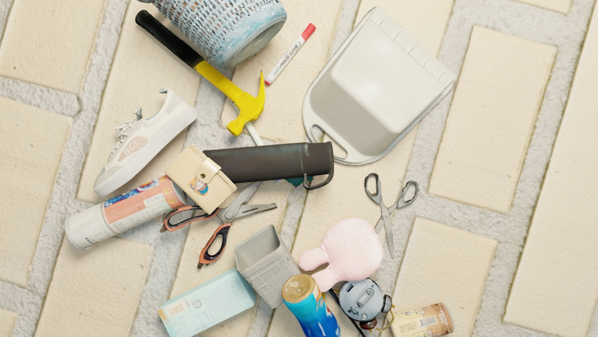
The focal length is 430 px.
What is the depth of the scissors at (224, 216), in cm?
82.2
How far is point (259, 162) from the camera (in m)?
0.752
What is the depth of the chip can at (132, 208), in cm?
81.1
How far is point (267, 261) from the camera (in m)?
0.749
